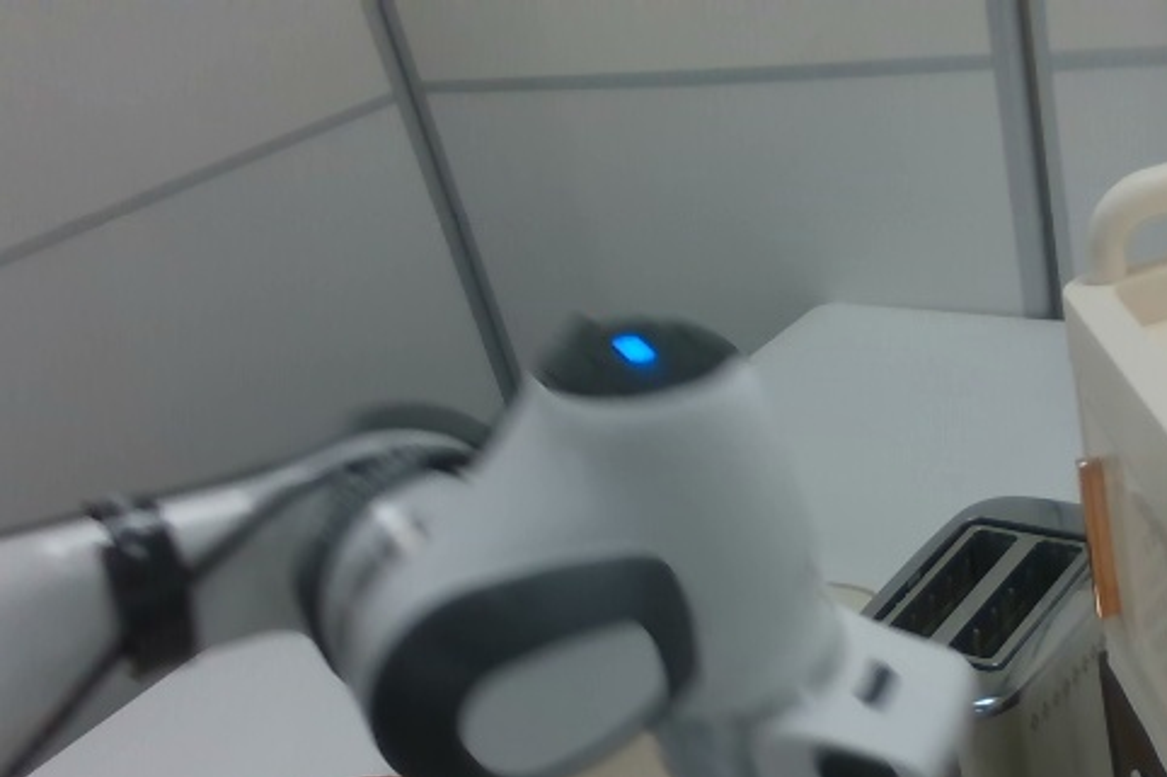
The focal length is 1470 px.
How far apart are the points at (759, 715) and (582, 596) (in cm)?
9.6
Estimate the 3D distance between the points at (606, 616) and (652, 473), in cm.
4.8
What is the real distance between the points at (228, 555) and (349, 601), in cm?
7.1
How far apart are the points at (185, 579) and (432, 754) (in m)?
0.128
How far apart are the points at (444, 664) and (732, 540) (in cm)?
10.3
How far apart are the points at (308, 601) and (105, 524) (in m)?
0.074
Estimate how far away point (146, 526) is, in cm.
52.3
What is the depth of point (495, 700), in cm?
46.8
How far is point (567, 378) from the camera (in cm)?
48.4
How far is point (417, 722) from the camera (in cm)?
47.1
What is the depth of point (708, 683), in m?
0.529
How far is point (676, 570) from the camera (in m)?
0.493
